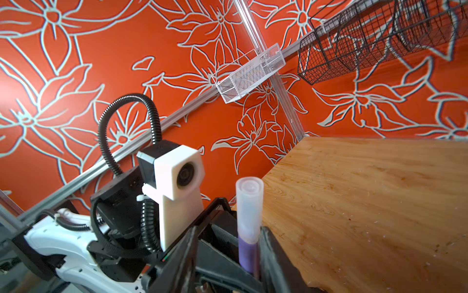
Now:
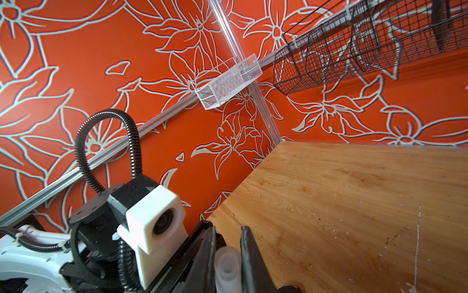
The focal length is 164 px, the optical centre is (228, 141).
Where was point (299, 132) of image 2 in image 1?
[326, 126]
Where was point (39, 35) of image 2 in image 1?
[75, 35]
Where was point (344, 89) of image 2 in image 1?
[381, 76]
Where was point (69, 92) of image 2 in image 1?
[100, 88]
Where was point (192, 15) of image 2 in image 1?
[213, 8]
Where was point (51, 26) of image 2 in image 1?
[85, 27]
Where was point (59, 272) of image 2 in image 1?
[86, 248]
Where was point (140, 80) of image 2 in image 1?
[163, 74]
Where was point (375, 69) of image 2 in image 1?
[422, 50]
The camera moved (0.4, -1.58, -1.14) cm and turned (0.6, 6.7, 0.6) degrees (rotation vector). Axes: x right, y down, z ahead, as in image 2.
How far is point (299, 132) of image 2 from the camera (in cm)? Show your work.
In image 1: (326, 126)
Lens distortion: small
With the camera's turn undone = (326, 126) rotated by (-0.6, -6.7, -0.6) degrees = (301, 128)
Parallax in y = 128 - 132 = -4 px, too small to triangulate
Depth ~ 79.7 cm
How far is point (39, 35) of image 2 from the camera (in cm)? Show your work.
In image 1: (75, 35)
Lens distortion: small, but non-square pixels can throw off triangulation
Depth ~ 47.2 cm
